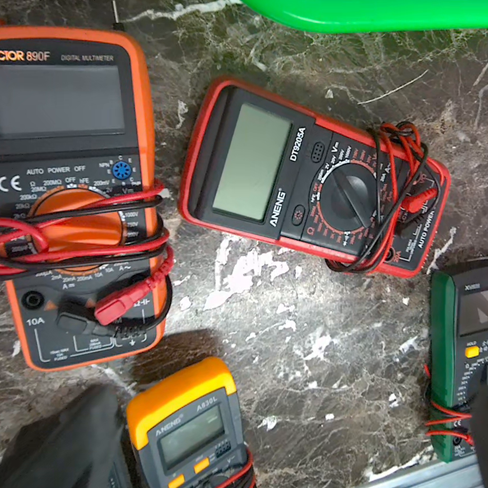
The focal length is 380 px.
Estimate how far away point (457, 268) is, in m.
0.333
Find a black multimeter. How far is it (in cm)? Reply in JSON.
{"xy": [476, 288], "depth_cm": 32.1}
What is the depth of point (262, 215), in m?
0.237
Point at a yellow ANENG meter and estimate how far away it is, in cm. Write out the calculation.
Pixel: (185, 424)
Edges: (137, 460), (243, 440)
Size in pixels = sqrt((243 - 137)^2 + (460 - 440)^2) = 108 px
Real size: about 7.0 cm
Depth = focal length * real size / size in pixels = 380 * 7.0 / 108 = 24.6 cm
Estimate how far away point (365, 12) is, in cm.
16.7
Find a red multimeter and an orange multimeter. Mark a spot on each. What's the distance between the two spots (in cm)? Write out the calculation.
Red multimeter: at (286, 181), depth: about 23.7 cm
Orange multimeter: at (54, 88), depth: about 17.8 cm
Difference in the image plane: about 11.5 cm
Depth difference = 23.7 - 17.8 = 5.9 cm
Total distance = sqrt(difference in the image plane^2 + depth difference^2) = sqrt(11.5^2 + 5.9^2) = 12.9 cm
